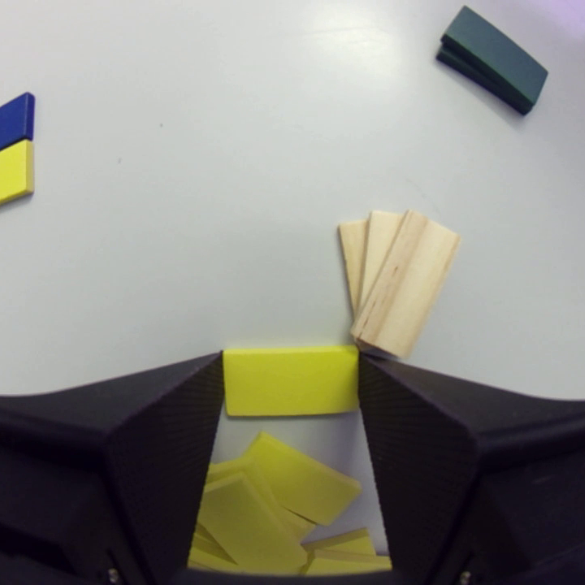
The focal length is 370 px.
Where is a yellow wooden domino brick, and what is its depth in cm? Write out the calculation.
Position in the image: (284, 380)
Opposite edges: (224, 383), (356, 379)
Size in pixels = sqrt((356 - 224)^2 + (383 - 379)^2) = 132 px
True size: about 4.2 cm
Distance from the camera = focal length * true size / size in pixels = 370 * 4.2 / 132 = 11.8 cm
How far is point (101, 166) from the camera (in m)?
0.114
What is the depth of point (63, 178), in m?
0.115
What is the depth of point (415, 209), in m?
0.114
